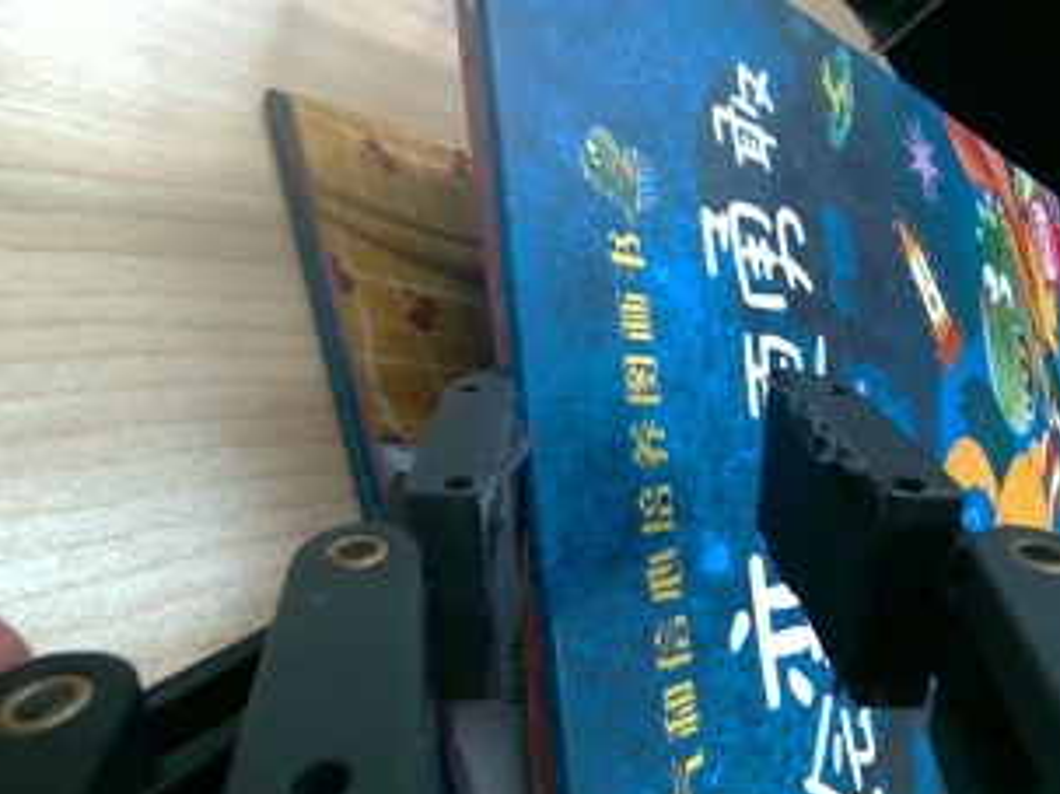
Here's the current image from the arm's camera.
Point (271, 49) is zero centimetres above the table.
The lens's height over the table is eleven centimetres.
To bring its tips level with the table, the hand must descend four centimetres.
